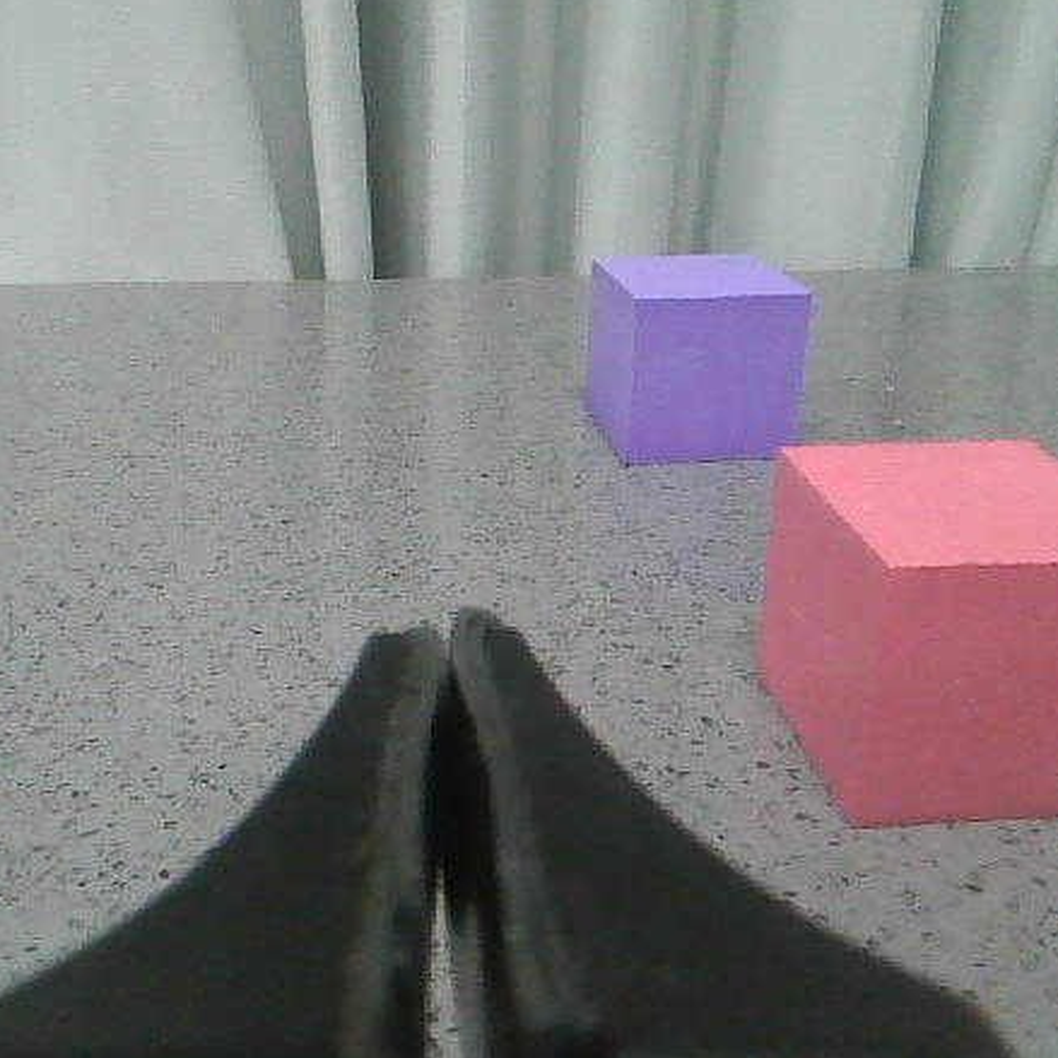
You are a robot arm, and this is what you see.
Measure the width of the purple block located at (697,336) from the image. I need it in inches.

3.1 in

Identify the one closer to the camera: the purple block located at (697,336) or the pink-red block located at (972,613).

The pink-red block

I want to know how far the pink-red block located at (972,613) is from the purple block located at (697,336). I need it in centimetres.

18.5 cm

